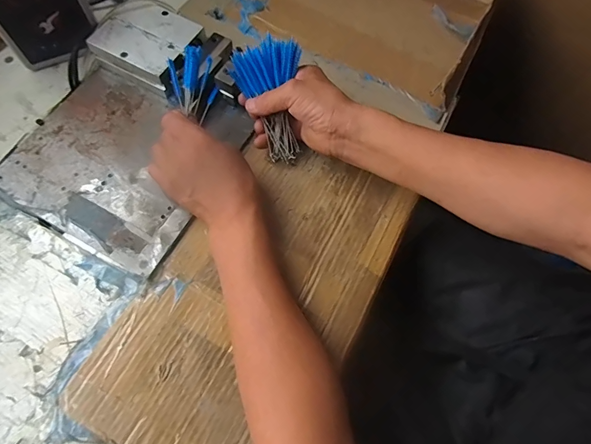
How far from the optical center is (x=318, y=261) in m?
0.407

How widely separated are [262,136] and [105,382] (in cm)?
29.5

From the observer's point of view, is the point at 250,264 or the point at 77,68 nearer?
the point at 250,264

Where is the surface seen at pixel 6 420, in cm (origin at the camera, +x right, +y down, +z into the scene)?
(-26.2, 18.0, 33.3)

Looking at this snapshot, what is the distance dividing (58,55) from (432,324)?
0.605 m

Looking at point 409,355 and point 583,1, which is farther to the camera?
point 583,1

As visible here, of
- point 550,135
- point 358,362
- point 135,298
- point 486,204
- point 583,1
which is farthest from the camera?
point 550,135

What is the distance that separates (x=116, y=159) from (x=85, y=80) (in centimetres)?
13.9

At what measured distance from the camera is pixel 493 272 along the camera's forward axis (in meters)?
0.489

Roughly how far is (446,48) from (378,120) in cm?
26.3

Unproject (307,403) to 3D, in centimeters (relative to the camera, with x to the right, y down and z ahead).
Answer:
(0.9, 14.1, 29.3)

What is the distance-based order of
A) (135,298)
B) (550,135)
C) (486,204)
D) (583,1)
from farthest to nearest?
(550,135) > (583,1) > (135,298) > (486,204)

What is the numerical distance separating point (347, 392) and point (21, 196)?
0.423m

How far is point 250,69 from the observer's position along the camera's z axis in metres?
0.403

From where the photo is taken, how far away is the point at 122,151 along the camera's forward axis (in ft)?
1.428

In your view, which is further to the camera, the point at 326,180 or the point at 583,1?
the point at 583,1

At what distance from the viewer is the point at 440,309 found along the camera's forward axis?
488 mm

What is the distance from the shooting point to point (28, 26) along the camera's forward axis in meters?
0.435

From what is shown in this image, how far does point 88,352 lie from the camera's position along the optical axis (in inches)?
14.03

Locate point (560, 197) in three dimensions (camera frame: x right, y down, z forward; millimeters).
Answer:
(220, -21, 315)

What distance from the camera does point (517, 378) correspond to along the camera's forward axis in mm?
404

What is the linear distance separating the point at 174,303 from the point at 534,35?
78.3cm

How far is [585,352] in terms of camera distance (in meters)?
0.384
